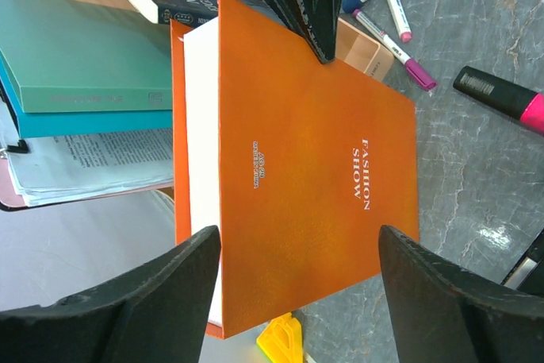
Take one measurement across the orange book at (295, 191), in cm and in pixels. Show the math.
Actual size ≈ 17.3 cm
Edge pixels: (290, 31), (300, 307)
Size in the image = √((300 - 290)² + (307 - 31)²) = 276 px
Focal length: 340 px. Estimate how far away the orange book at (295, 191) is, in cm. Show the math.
Depth = focal length · actual size / size in the image = 340 · 17.3 / 276 = 21.3 cm
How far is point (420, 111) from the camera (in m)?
0.378
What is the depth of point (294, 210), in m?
0.214
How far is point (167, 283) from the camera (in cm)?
9.2
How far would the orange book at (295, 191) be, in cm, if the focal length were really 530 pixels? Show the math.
Depth = focal length · actual size / size in the image = 530 · 17.3 / 276 = 33.2 cm
